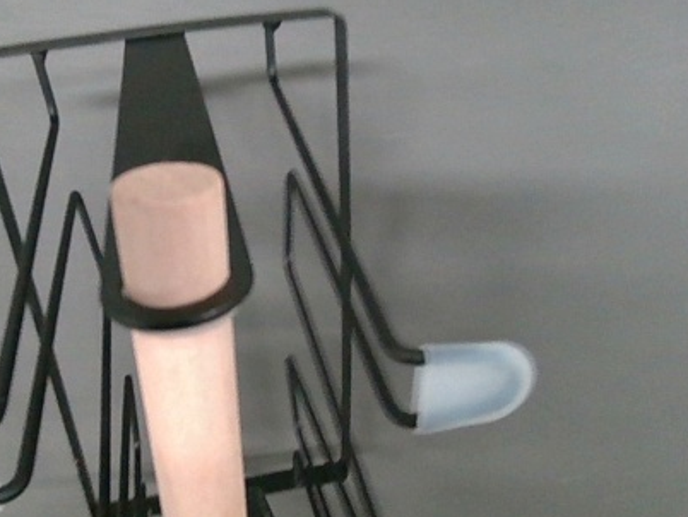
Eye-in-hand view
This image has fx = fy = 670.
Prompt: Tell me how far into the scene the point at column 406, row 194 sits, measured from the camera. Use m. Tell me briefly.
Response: Its depth is about 0.344 m.

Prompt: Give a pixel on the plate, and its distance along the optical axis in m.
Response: I don't see any plate in this image.

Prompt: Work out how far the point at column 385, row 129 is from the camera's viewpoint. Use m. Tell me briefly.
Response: About 0.334 m from the camera.

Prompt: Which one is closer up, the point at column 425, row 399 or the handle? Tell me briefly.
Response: Going with the handle.

